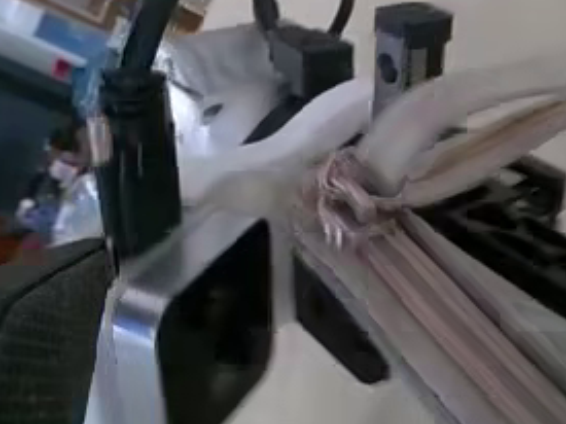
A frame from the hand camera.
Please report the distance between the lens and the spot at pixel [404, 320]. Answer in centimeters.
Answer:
11.9 centimeters
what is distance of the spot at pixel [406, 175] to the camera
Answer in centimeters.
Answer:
14.0 centimeters
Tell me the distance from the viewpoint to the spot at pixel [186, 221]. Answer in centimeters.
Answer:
16.6 centimeters
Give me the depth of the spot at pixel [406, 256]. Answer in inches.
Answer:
5.1 inches
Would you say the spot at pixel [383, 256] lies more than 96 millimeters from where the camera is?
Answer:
yes
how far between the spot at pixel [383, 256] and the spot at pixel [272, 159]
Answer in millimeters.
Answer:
45 millimeters
